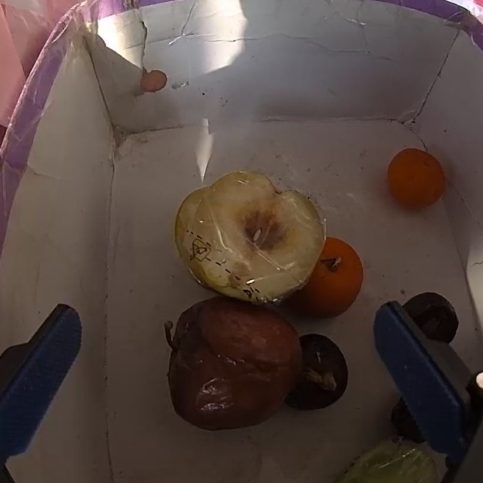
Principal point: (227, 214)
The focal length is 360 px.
1. Give me the signed offset of the plastic-wrapped half apple from the camera along each of the axes x right, y down, z forward, in m.
(0.010, 0.015, 0.162)
